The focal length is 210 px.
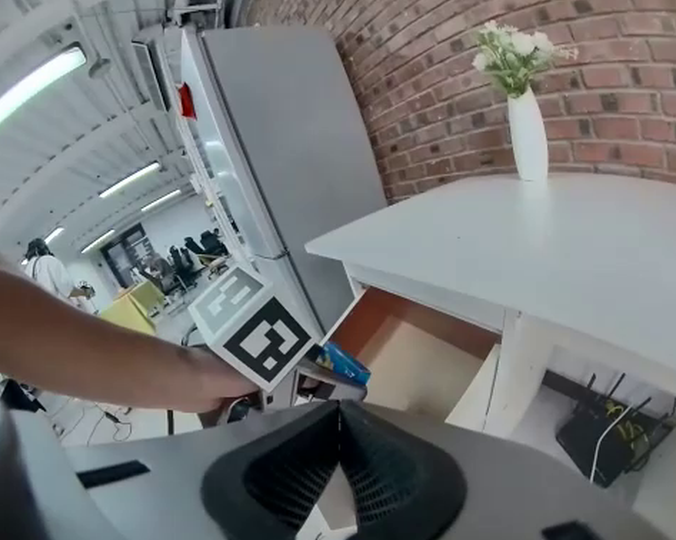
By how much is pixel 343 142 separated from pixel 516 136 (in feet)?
1.958

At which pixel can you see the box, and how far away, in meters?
[342, 362], 0.276 meters

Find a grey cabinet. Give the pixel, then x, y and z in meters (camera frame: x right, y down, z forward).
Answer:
(270, 155), at (-0.216, -0.379, 0.664)

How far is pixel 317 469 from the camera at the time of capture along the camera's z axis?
0.069 meters

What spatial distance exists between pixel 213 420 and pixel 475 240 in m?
0.345

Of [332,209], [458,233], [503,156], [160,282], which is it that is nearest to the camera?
[458,233]

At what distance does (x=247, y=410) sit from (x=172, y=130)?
479.1 cm

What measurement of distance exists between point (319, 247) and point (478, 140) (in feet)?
2.050

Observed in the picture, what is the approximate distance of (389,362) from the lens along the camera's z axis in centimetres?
41.1

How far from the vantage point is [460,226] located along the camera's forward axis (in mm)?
241

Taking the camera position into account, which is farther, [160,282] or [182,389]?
[160,282]

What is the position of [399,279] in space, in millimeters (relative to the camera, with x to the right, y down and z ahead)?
(89, 12, 308)

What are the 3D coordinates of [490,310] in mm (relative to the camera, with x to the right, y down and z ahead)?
(155, 37, 189)

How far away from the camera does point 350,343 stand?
469 mm

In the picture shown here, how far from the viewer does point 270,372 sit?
0.165m

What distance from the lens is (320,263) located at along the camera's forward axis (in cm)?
81.7

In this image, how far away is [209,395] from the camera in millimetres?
169

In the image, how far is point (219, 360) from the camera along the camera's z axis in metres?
0.180

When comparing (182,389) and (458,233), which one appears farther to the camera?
(458,233)
